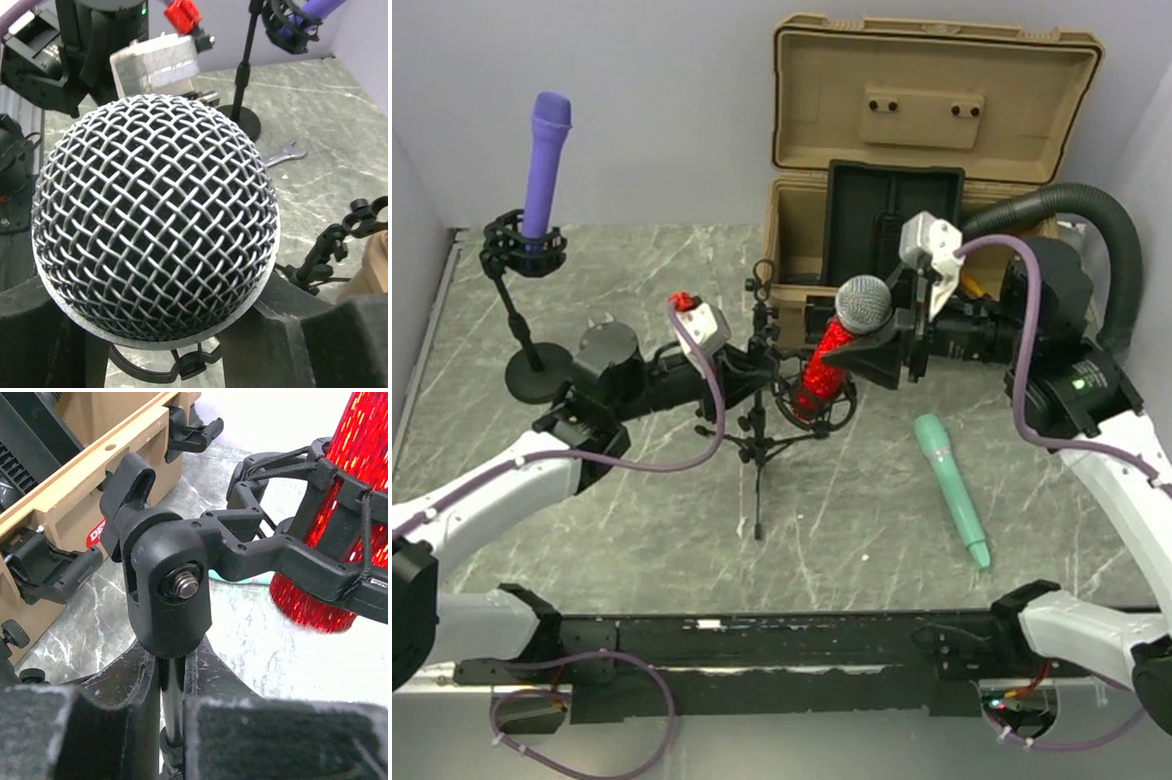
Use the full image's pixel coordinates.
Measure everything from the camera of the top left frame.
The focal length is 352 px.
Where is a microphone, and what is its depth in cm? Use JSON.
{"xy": [155, 218], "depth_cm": 6.3}
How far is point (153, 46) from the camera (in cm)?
20.3
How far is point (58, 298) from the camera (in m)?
0.074
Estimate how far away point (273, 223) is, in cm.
7.8
